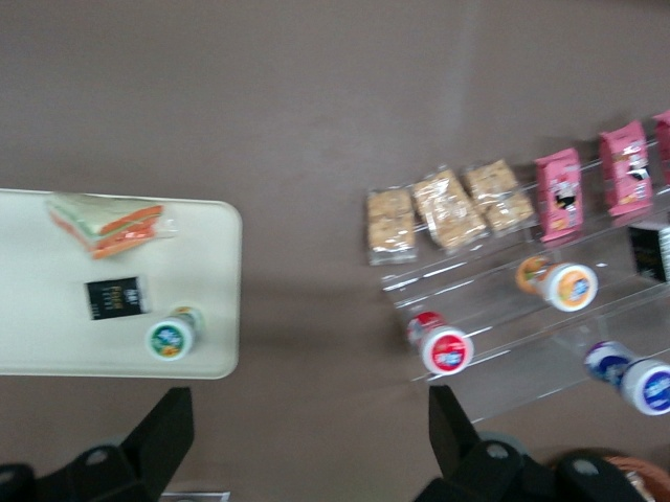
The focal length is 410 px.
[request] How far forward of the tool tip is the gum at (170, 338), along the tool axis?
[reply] around 34.7 centimeters
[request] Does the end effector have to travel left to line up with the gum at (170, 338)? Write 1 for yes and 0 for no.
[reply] 1
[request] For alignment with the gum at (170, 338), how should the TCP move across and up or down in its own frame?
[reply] left 20.8 centimeters; down 10.3 centimeters
